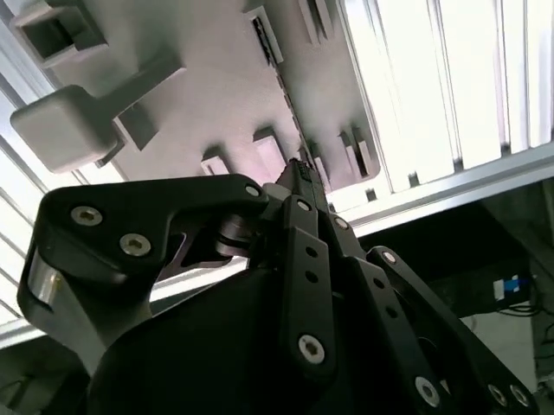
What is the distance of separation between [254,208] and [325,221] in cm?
3.1

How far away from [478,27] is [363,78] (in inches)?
3.29

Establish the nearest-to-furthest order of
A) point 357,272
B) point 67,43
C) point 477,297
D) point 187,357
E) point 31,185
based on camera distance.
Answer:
point 187,357
point 357,272
point 67,43
point 31,185
point 477,297

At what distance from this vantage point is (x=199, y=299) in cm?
7.4

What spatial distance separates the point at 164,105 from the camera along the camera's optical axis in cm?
26.6

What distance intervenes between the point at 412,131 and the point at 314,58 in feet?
0.336

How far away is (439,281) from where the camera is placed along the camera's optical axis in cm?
100.3

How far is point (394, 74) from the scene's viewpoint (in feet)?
0.844

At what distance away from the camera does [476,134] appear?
0.282 meters

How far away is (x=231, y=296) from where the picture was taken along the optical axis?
0.256 feet

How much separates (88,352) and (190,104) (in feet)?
0.735

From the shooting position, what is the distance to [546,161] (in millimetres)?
296

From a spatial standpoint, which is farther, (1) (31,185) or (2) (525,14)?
(1) (31,185)

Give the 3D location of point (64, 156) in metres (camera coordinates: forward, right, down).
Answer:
(0.139, -0.086, -0.020)

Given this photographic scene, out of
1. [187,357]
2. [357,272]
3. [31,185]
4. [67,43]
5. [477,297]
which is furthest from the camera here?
[477,297]

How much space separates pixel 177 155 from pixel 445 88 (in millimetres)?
221

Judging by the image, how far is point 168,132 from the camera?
0.278 m

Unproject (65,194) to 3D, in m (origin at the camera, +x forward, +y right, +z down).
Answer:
(0.078, -0.048, -0.002)

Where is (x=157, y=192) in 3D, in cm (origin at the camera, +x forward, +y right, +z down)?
(9.4, -3.2, -0.3)

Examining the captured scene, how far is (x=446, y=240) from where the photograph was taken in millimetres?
1114

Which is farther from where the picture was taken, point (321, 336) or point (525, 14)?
point (525, 14)

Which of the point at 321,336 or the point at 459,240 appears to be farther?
the point at 459,240
